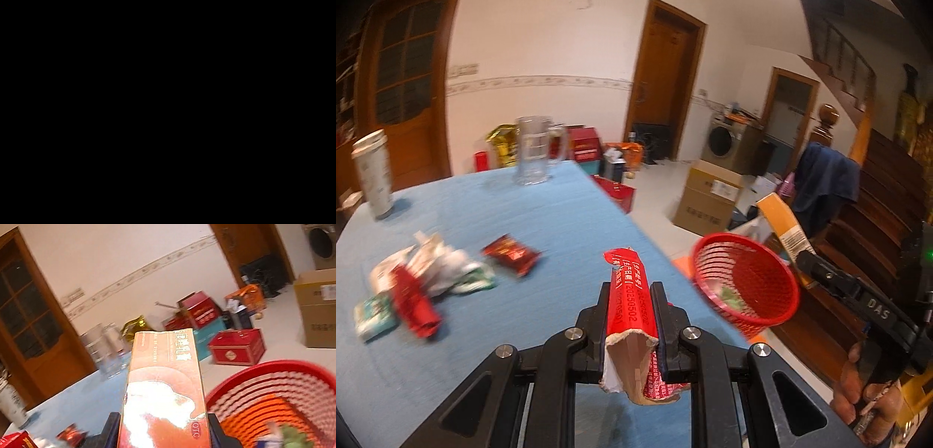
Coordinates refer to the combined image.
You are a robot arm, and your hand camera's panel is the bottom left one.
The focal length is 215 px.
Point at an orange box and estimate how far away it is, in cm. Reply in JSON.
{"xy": [164, 396], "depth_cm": 11.7}
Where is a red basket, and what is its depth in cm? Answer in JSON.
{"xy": [321, 379], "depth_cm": 22.3}
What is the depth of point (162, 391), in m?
0.120
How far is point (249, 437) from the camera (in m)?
0.310
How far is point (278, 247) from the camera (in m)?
2.279
